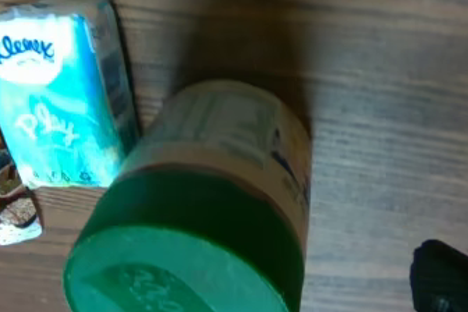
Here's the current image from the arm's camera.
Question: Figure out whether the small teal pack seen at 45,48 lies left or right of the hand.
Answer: left

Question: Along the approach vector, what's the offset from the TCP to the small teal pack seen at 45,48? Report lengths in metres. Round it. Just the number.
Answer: 0.08

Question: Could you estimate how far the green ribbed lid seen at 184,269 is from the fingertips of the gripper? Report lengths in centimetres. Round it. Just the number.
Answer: 2

